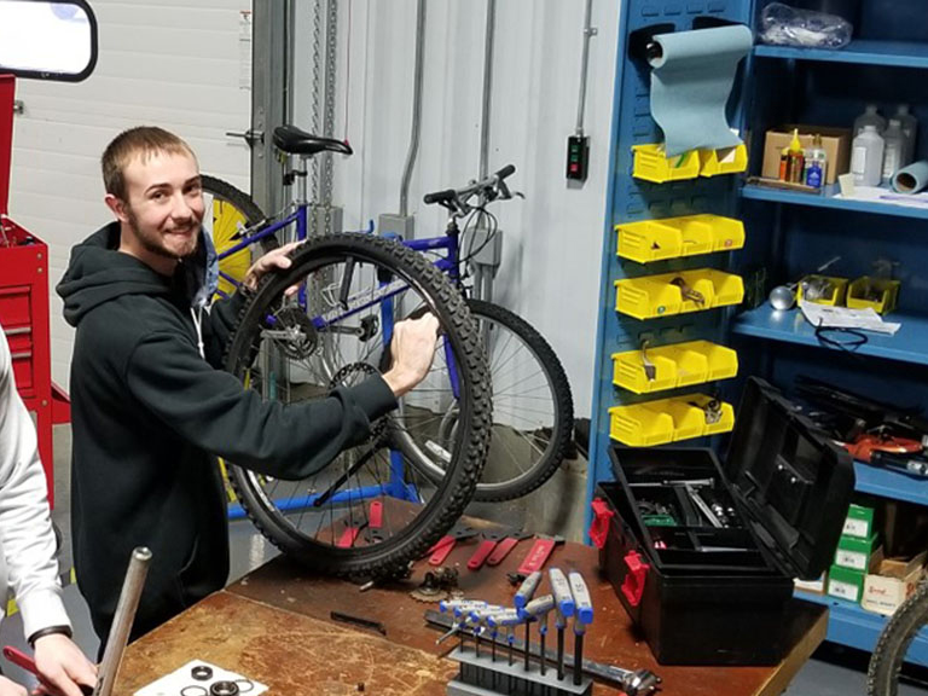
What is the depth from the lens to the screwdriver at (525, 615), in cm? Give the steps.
Edge pixels: (537, 572), (524, 670)
True span across the line of sight ≈ 15.8 cm
Span in the image = √((537 - 524)² + (670 - 572)²) = 99 px
Focal length ≈ 1420 px
Distance from the camera = focal length · true span / span in the image = 1420 · 15.8 / 99 = 226.6 cm
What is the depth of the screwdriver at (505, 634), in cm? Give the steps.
Edge pixels: (513, 608), (507, 660)
True span across the line of sight ≈ 8.2 cm
Span in the image = √((513 - 507)² + (660 - 608)²) = 52 px
Distance from the camera = focal length · true span / span in the image = 1420 · 8.2 / 52 = 223.9 cm
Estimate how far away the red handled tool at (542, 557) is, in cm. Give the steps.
Edge pixels: (550, 537), (523, 576)
True span across the line of sight ≈ 9.0 cm
Span in the image = √((550 - 523)² + (576 - 537)²) = 47 px
Distance from the camera = focal length · true span / span in the image = 1420 · 9.0 / 47 = 271.9 cm
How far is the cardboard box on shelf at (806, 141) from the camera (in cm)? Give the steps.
Edge pixels: (762, 156), (848, 156)
True span across the line of sight ≈ 23.6 cm
Span in the image = 848 - 762 = 86 px
Distance from the camera = focal length · true span / span in the image = 1420 · 23.6 / 86 = 389.7 cm
